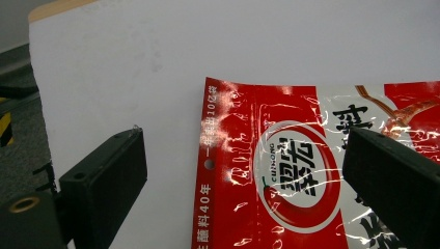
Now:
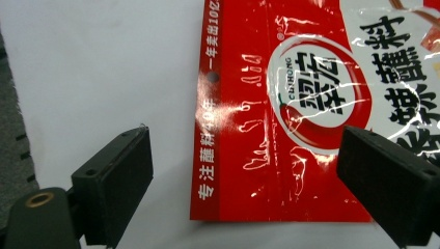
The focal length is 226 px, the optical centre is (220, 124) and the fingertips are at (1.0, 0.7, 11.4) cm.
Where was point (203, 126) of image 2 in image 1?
[201, 209]
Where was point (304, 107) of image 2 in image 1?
[284, 189]
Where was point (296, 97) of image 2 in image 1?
[277, 179]
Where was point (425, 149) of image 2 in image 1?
[383, 232]
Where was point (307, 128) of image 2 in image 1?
[286, 208]
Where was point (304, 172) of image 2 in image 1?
out of view
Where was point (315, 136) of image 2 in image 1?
[293, 215]
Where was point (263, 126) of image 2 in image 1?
[249, 206]
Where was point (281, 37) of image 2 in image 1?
[267, 124]
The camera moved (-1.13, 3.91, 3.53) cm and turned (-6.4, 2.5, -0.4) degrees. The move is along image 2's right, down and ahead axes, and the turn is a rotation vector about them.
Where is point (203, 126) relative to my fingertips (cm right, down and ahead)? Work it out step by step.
In image 1: (201, 209)
Lens distortion: small
Corrected for the turn = (201, 209) rotated by (6.4, -2.5, 0.4) degrees = (191, 181)
Parallax in y = 181 - 126 = 55 px
Pixels from centre = 181 - 124 = 57 px
Depth = (focal length * move down - pixels from centre * move ahead) / parallax = (226 * 3.91 - 57 * 3.53) / 55 = (883.66 - 201.21) / 55 = 682.45 / 55 = 12.4 cm
Right of the camera = (x - centre x) * depth / focal length = (203 - 220) * 12.4 / 226 = -0.9 cm
Down from the camera = (y - centre y) * depth / focal length = (126 - 124) * 12.4 / 226 = 0.1 cm
From the fingertips = (right, down, depth) - fingertips = (-0.9, 0.1, 12.4) - (1.0, 0.7, 11.4) = (-1.9, -0.6, 1.0) cm
Would the fingertips close on that exact spot? maybe
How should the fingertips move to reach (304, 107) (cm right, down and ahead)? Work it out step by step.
In image 1: (284, 189)
Lens distortion: small
Corrected for the turn = (284, 189) rotated by (6.4, -2.5, 0.4) degrees = (272, 162)
Parallax in y = 162 - 107 = 55 px
Pixels from centre = 162 - 124 = 38 px
Depth = (focal length * move down - pixels from centre * move ahead) / parallax = (226 * 3.91 - 38 * 3.53) / 55 = (883.66 - 134.14) / 55 = 749.52 / 55 = 13.6 cm
Right of the camera = (x - centre x) * depth / focal length = (304 - 220) * 13.6 / 226 = 5.1 cm
Down from the camera = (y - centre y) * depth / focal length = (107 - 124) * 13.6 / 226 = -1.0 cm
From the fingertips = (right, down, depth) - fingertips = (5.1, -1.0, 13.6) - (1.0, 0.7, 11.4) = (4.1, -1.7, 2.2) cm
Would the fingertips close on that exact spot? no
